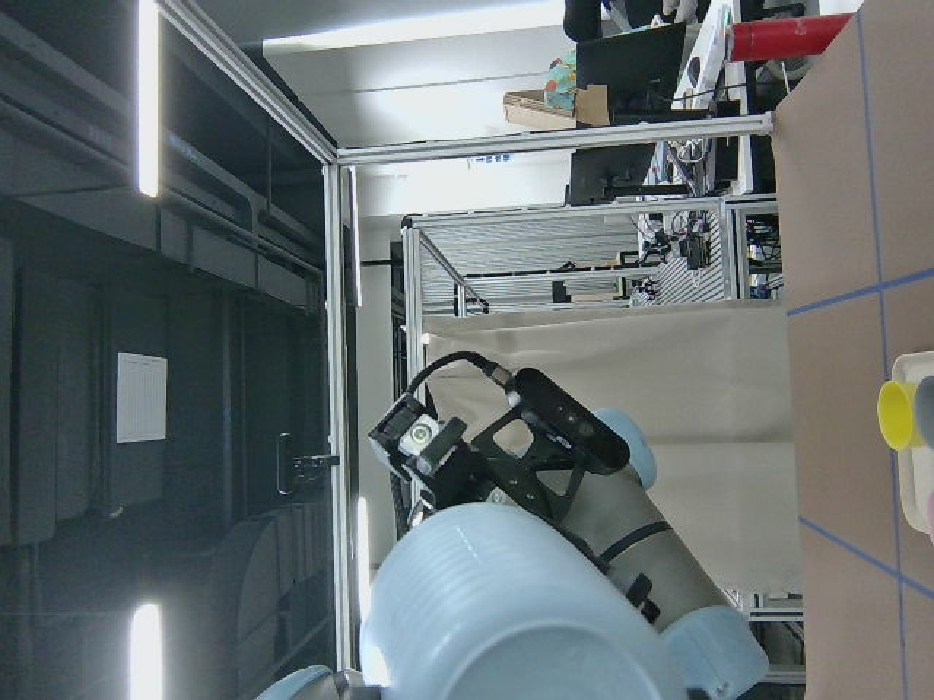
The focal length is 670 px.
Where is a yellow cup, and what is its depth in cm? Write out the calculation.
Position in the image: (896, 394)
Endpoints: (894, 381), (903, 448)
Size in pixels = √((903 - 894)² + (448 - 381)²) = 68 px
Actual size ≈ 7.3 cm
Distance from the camera = focal length × actual size / size in pixels = 670 × 7.3 / 68 = 71.9 cm
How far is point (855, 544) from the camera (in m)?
1.052
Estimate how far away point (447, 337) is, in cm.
201.4
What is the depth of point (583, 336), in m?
1.947
